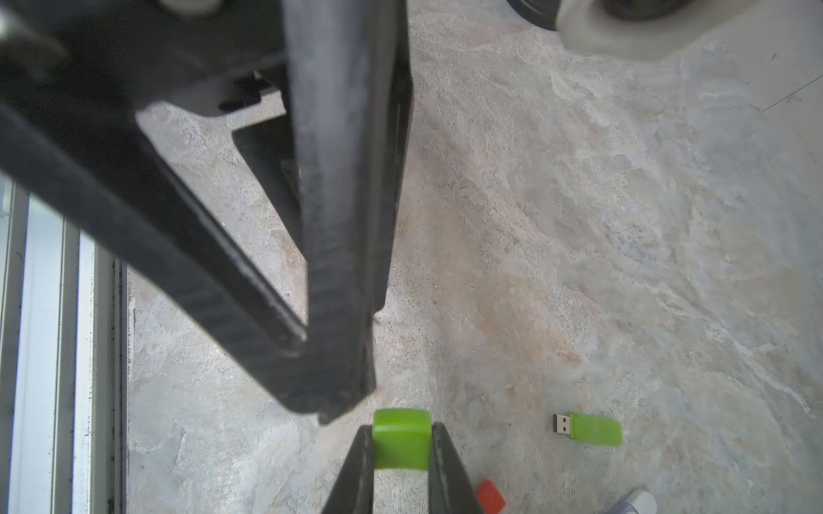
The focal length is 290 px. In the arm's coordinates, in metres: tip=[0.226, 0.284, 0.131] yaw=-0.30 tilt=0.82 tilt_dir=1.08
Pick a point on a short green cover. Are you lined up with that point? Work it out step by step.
Short green cover: at (401, 436)
Spot straight below the gripper: (401, 436)
Offset right in the picture ≈ -0.003 m
Offset up in the picture ≈ 0.002 m
Picture right, in the arm's axes = (cos(yaw), sin(yaw)) = (cos(-0.30), sin(-0.30)) = (0.955, -0.296)
Picture up, in the arm's axes = (-sin(yaw), cos(yaw)) = (0.296, 0.955)
Move = offset right × picture right + offset up × picture up = -0.003 × (0.955, -0.296) + 0.002 × (0.296, 0.955) = (-0.002, 0.003) m
Target = tip + move = (0.226, 0.284) + (-0.002, 0.003) = (0.224, 0.287) m
Length of the move = √((-0.002)² + 0.003²) = 0.004 m
Lined up (within 0.02 m)? 0.004 < 0.02, so yes
